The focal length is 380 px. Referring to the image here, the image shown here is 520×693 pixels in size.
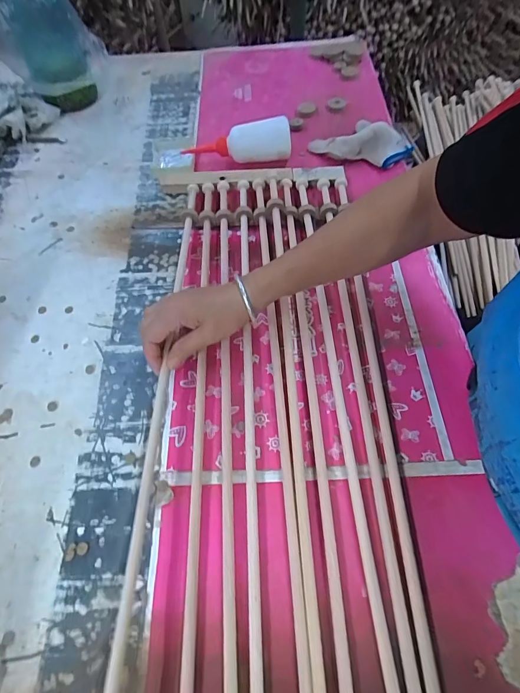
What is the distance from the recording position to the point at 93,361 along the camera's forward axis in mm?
462

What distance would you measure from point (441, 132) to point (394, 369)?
946 millimetres

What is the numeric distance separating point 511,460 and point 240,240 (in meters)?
0.42

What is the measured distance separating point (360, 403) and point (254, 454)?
13.0cm

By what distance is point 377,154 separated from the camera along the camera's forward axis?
23.89 inches

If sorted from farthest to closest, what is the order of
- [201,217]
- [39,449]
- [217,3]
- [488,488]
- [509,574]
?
[217,3], [201,217], [39,449], [488,488], [509,574]

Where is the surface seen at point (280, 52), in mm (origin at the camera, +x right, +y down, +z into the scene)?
(45, -630, 803)

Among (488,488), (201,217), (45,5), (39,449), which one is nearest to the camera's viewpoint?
(488,488)

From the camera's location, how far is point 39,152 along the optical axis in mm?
670

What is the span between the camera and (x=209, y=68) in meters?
0.73

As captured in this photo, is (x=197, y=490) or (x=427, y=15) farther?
(x=427, y=15)

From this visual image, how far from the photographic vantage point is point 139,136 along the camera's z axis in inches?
26.56

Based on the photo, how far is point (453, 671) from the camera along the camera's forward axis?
0.30 meters

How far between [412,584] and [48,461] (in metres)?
0.38

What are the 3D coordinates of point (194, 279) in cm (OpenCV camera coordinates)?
(-9.2, -9.5, 52.8)

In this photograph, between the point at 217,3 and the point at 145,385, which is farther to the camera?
the point at 217,3

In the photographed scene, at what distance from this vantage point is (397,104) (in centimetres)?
143.2

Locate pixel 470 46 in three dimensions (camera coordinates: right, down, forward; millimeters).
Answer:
(736, -1047, 1310)

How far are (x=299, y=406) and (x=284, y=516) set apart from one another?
11.5 cm

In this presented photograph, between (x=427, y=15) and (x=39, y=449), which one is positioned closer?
(x=39, y=449)

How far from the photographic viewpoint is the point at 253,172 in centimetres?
58.8

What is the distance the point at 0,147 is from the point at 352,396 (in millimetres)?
750

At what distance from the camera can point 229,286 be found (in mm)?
411
